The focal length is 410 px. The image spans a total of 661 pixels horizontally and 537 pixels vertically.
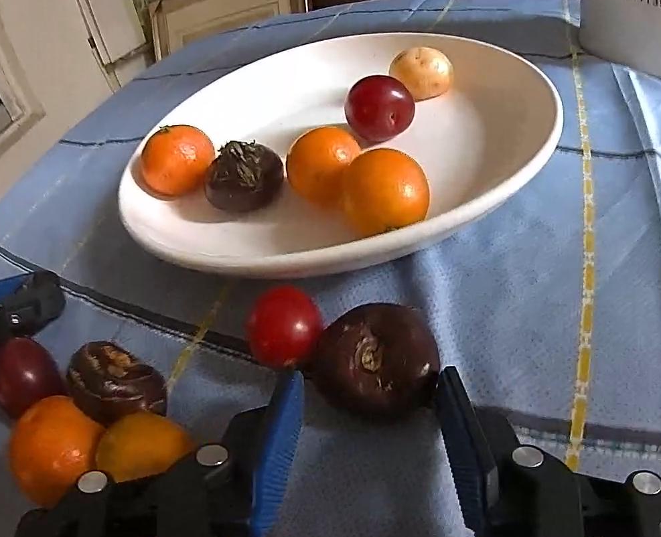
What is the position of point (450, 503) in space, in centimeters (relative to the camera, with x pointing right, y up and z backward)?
(3.4, -7.0, -10.5)

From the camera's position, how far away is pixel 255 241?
0.193 metres

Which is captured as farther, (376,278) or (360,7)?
(360,7)

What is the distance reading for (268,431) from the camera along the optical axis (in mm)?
85

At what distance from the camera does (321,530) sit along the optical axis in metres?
0.109

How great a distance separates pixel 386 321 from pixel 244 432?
0.209 feet

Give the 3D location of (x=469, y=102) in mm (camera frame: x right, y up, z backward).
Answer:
(88, 109, -242)

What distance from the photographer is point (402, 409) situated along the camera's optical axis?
0.393 ft

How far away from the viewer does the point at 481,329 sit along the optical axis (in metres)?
0.143

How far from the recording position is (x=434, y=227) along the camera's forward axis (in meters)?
0.133

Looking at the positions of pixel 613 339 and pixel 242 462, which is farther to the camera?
pixel 613 339

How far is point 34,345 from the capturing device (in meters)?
0.157

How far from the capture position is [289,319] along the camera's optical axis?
14.0cm

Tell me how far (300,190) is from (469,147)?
3.86 inches

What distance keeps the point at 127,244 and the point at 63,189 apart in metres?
0.185

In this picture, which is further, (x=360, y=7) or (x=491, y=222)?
(x=360, y=7)

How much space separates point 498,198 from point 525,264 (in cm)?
3.8

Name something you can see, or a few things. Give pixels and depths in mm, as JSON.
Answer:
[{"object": "cherry tomato", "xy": [284, 325], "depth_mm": 139}, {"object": "plate", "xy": [503, 193], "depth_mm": 137}]
